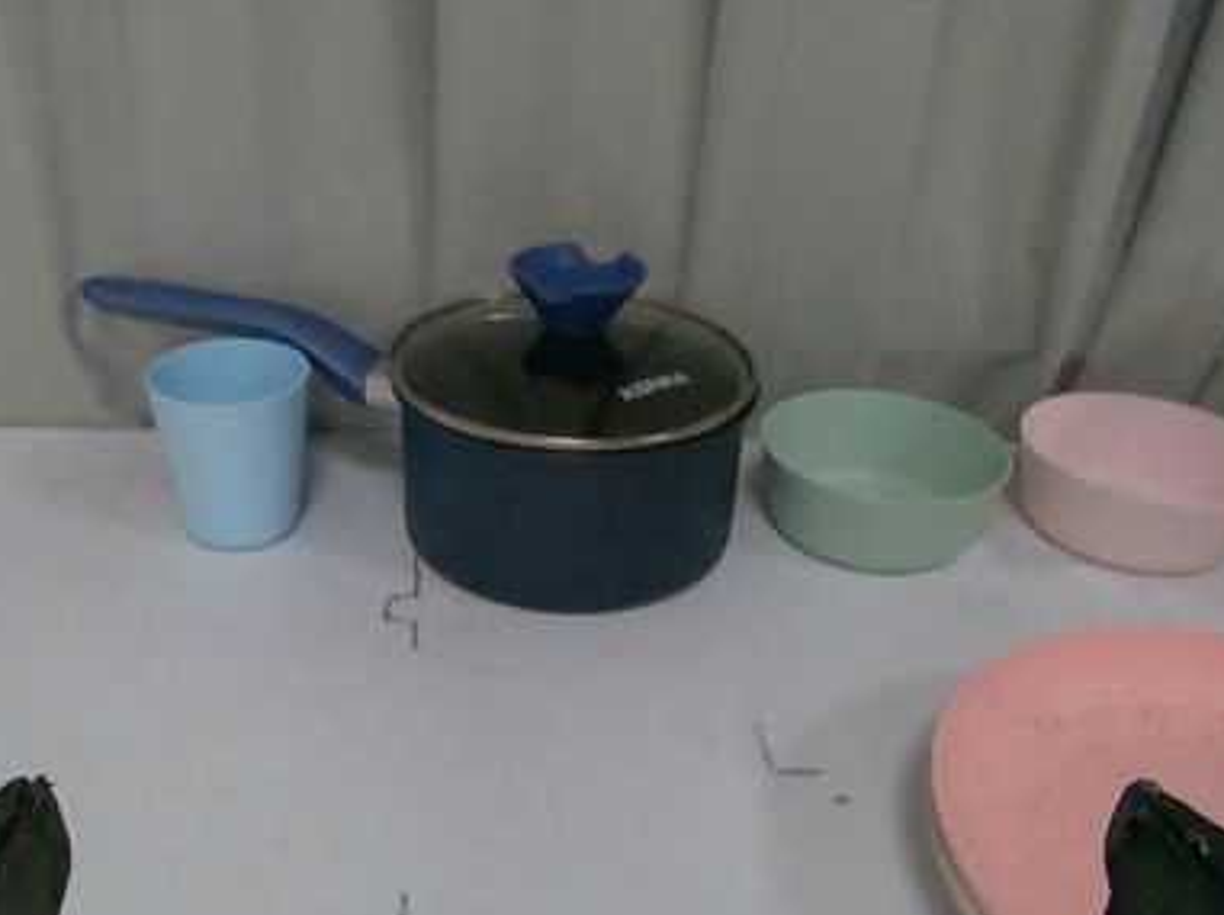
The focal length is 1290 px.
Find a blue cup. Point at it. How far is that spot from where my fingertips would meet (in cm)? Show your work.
Where the fingertips would meet: pixel (554, 793), depth ~ 10.2 cm
Blue cup: pixel (226, 393), depth ~ 63.2 cm
Forward = object depth - fingertip depth = 63.2 - 10.2 = 53.0 cm
Right of the fingertips ~ -11.5 cm
Down from the fingertips ~ -8.5 cm
Distance = sqrt(forward**2 + right**2 + down**2) = sqrt(53.0**2 + (-11.5)**2 + (-8.5)**2) = 54.9 cm
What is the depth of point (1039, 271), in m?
0.650
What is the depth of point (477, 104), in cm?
59.1
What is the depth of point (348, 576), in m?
0.608
